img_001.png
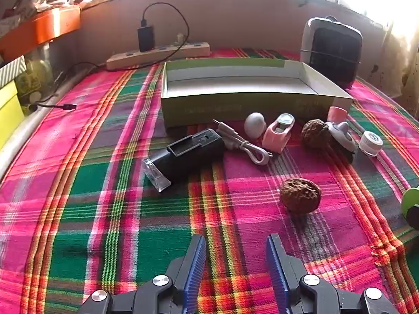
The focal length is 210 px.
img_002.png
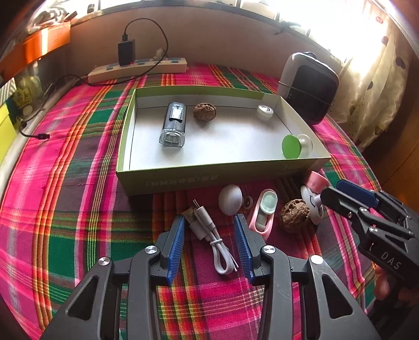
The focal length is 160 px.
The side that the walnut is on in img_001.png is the right.
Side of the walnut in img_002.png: right.
